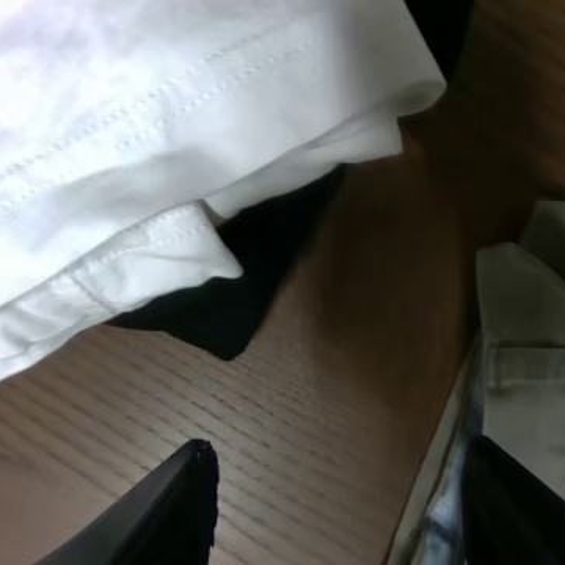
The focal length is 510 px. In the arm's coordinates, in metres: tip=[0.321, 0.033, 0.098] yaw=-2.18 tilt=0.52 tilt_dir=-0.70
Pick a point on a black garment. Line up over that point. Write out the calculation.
Black garment: pixel (209, 314)
Where the gripper would land: (310, 384)
Error right in the image ≈ -0.035 m
Error up in the image ≈ 0.027 m
Image right, in the arm's axes = (cos(yaw), sin(yaw)) = (cos(-2.18), sin(-2.18)) = (-0.572, -0.820)
Image up, in the arm's axes = (-sin(yaw), cos(yaw)) = (0.820, -0.572)
Move = error right · image right + error up · image up = -0.035 · (-0.572, -0.820) + 0.027 · (0.820, -0.572) = (0.042, 0.013) m
New position = tip + move = (0.321, 0.033) + (0.042, 0.013) = (0.363, 0.046) m
Length of the move = √(0.042² + 0.013²) = 0.044 m
Lined up before moving (within 0.02 m)? 0.044 ≥ 0.02, so no
